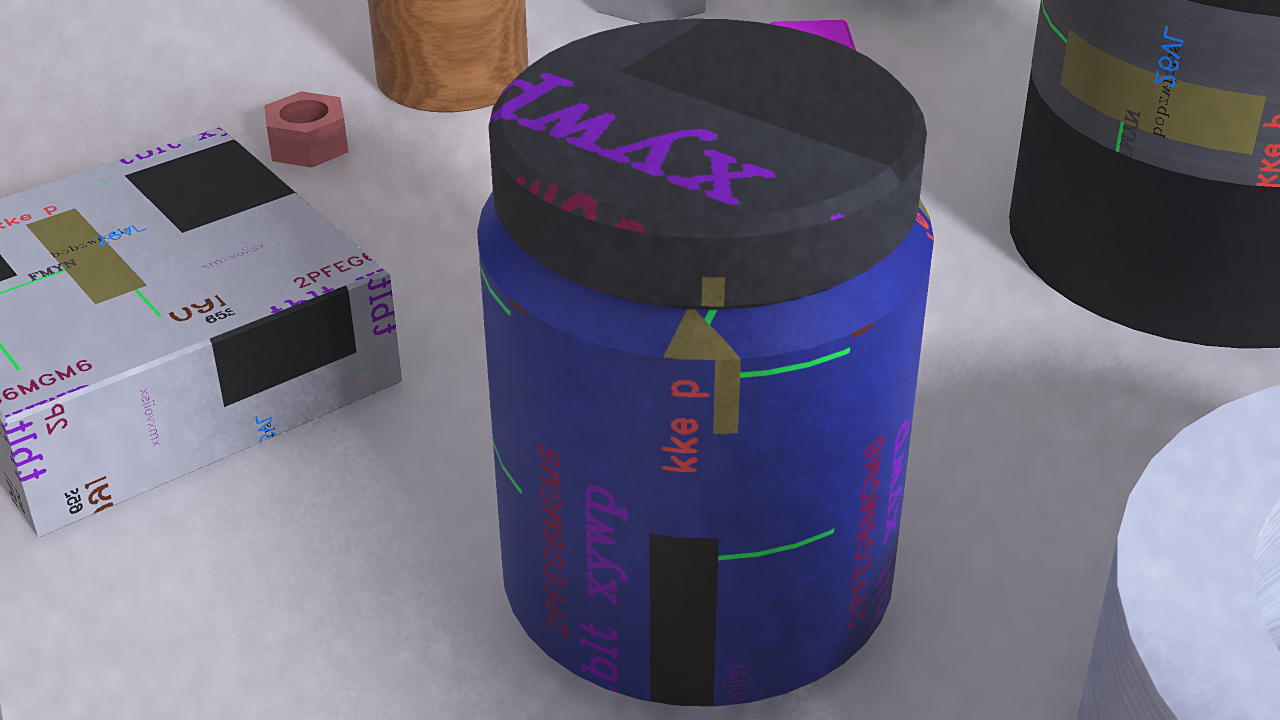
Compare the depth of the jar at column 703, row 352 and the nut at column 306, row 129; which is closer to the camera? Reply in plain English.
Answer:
The jar is closer to the camera.
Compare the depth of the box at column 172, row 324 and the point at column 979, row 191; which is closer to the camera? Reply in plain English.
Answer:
The box at column 172, row 324 is closer to the camera.
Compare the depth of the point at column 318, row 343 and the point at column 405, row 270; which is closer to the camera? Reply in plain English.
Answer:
The point at column 318, row 343 is closer to the camera.
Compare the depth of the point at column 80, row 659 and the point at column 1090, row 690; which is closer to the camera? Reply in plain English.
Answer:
The point at column 1090, row 690 is closer to the camera.
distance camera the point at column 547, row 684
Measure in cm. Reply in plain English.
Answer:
It's roughly 28.3 centimeters from the lens.
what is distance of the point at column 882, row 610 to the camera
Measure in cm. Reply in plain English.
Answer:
Somewhere near 28.4 centimeters.
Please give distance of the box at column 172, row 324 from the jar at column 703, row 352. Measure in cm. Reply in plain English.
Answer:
Estimated: 13.2 centimeters.
